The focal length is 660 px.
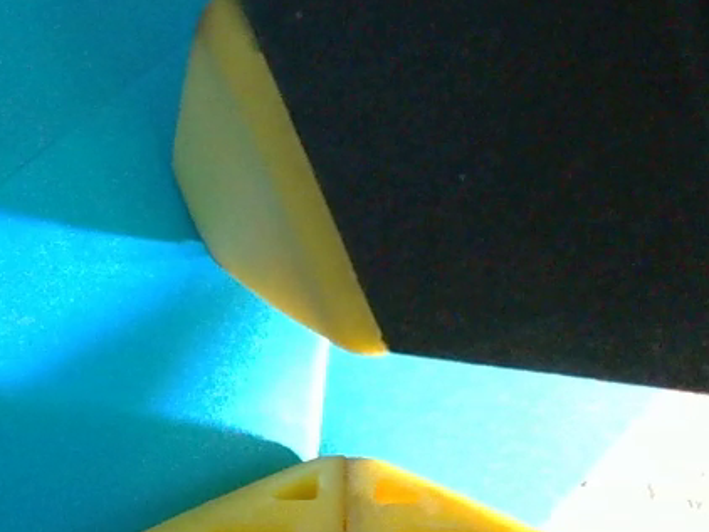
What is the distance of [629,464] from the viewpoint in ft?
0.382

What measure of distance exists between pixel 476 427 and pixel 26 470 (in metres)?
0.065

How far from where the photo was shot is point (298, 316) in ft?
0.218

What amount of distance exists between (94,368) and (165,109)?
0.036 m

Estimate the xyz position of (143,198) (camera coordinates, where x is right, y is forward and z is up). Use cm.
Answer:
(-2.8, 8.7, 0.9)

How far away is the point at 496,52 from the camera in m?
0.046

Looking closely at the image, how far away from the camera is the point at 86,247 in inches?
3.30

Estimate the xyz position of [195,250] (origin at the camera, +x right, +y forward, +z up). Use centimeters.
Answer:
(-2.2, 8.9, 0.2)

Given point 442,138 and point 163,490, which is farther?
point 163,490

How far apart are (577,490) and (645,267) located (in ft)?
0.249

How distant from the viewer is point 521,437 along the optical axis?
10.7 cm

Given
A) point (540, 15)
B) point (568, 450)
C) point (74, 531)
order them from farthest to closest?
point (568, 450) > point (74, 531) > point (540, 15)

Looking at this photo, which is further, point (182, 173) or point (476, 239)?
point (182, 173)

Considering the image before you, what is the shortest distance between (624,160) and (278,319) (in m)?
0.058

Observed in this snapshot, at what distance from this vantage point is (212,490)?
0.088 metres

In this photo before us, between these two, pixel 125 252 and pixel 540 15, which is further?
pixel 125 252

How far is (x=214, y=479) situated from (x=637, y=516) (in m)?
0.076

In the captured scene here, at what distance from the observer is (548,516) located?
0.109m

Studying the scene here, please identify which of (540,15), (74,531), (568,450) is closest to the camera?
(540,15)

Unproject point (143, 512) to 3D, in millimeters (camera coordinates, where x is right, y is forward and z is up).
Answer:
(-28, 85, -32)

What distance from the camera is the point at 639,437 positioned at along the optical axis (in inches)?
4.63

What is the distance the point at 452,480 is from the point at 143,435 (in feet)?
0.156

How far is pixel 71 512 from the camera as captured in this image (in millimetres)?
81
